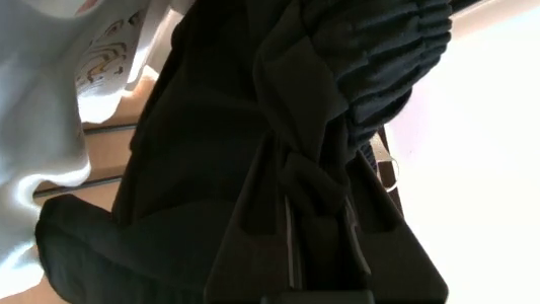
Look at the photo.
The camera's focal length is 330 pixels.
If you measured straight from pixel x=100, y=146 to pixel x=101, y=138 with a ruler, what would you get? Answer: 28 millimetres.
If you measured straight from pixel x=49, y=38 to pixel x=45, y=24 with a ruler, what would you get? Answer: 9 millimetres.
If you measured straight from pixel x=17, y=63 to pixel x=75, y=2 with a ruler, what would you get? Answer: 46 millimetres.
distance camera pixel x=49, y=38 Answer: 172 millimetres.
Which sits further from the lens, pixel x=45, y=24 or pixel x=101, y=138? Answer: Pixel x=101, y=138.
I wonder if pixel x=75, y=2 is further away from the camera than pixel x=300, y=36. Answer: Yes.
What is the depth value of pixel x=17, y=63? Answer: 159 millimetres.
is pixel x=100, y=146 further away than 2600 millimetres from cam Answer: No.
